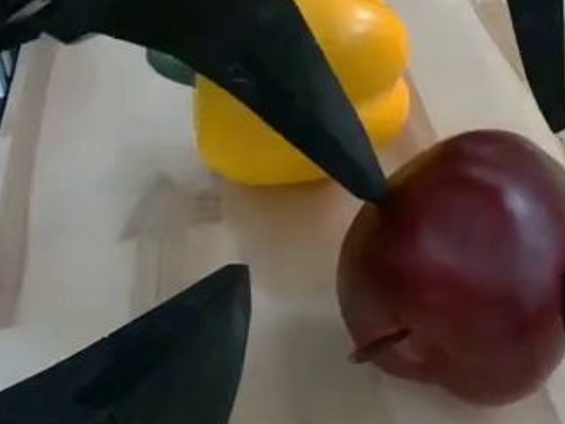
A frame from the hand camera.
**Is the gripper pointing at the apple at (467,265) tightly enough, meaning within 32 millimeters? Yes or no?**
Yes

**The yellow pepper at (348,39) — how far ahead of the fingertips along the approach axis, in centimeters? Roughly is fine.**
About 9 centimeters.

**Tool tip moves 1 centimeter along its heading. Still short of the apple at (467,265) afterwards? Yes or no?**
Yes

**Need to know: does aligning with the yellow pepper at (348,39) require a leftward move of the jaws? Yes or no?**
Yes

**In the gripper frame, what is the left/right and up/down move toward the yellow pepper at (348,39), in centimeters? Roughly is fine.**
Left: 2 centimeters / up: 4 centimeters.

